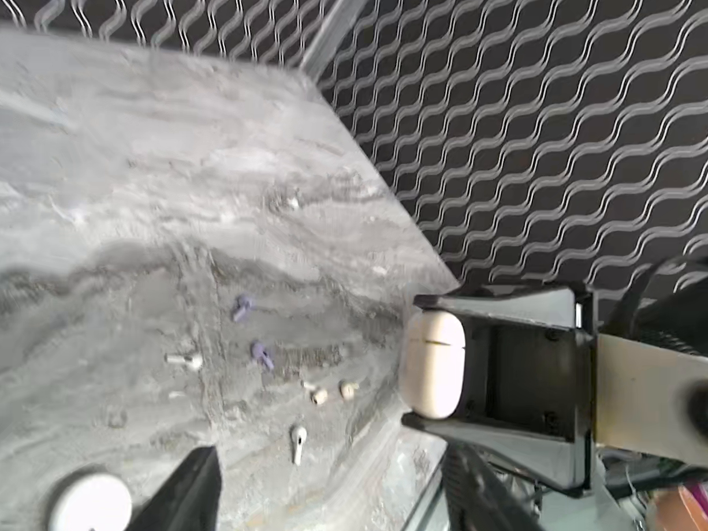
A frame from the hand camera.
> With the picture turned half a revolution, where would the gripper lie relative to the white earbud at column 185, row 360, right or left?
left
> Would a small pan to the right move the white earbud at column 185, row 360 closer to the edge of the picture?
yes
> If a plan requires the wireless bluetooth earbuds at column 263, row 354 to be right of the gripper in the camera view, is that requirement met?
no
